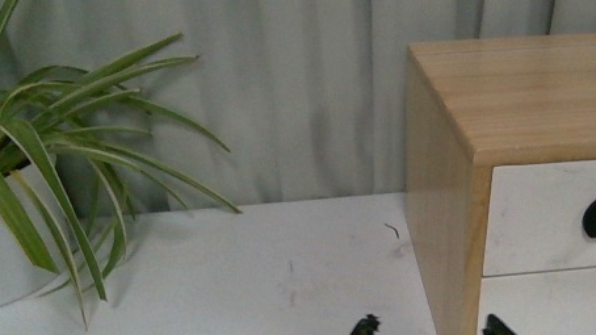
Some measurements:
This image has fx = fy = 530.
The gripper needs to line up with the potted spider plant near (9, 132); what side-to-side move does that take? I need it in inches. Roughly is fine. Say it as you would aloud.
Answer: Left: twelve inches.
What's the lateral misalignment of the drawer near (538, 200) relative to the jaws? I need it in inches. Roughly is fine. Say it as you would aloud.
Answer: Right: four inches.
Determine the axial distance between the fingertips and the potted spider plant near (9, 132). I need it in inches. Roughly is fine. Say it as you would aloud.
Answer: Twelve inches.
